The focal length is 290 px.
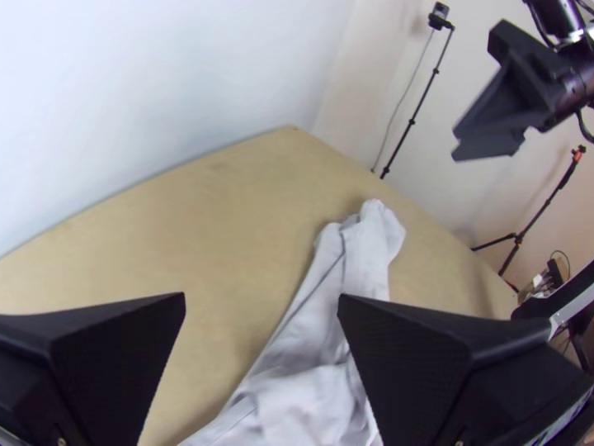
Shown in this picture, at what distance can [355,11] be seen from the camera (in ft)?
2.341

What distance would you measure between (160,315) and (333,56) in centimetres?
91.5

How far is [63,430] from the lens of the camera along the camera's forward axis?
0.099 feet

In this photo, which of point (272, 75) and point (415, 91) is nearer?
point (272, 75)

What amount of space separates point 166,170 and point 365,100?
3.686 feet

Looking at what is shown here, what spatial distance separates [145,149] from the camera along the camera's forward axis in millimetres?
432

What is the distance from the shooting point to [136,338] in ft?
0.211

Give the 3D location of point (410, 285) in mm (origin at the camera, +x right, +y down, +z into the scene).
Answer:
(198, 106, 460)

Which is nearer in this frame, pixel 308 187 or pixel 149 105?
pixel 149 105

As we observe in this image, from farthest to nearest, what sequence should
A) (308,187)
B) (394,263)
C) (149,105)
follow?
(308,187) → (394,263) → (149,105)

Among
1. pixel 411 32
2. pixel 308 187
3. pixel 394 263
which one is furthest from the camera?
pixel 411 32

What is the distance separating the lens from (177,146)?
0.497 m

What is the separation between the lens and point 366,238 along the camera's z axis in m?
0.431

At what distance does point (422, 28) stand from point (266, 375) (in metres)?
1.863

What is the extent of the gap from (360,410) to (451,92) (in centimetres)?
169.5

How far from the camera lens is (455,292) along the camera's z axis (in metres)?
0.487

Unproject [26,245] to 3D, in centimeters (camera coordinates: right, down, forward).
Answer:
(-38.1, 3.2, 26.9)

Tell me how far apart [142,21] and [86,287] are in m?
0.364

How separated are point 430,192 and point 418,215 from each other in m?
1.324

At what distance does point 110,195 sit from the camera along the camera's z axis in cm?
41.6

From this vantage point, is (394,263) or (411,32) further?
(411,32)

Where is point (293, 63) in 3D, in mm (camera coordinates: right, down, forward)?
(1, -403, 642)

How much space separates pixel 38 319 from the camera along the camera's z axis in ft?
0.135
